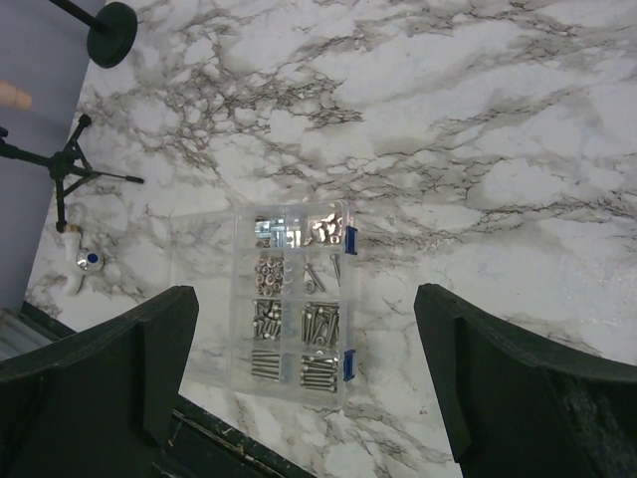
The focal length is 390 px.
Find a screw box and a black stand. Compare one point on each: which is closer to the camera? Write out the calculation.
Screw box: at (293, 324), depth ≈ 42.4 cm
Black stand: at (61, 164), depth ≈ 56.8 cm
Comparison: 42.4 < 56.8
Closer: screw box
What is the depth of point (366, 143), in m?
0.422
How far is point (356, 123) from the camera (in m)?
0.431
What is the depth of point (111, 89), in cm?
64.1
